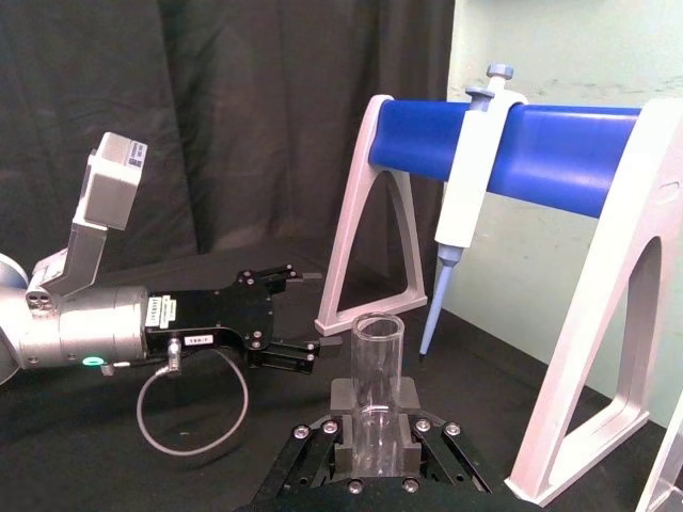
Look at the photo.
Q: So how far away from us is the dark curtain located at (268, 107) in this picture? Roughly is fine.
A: 73 cm
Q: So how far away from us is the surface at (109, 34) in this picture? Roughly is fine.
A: 58 cm
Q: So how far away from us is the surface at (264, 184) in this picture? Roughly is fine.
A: 79 cm
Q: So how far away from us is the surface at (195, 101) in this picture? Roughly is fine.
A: 68 cm
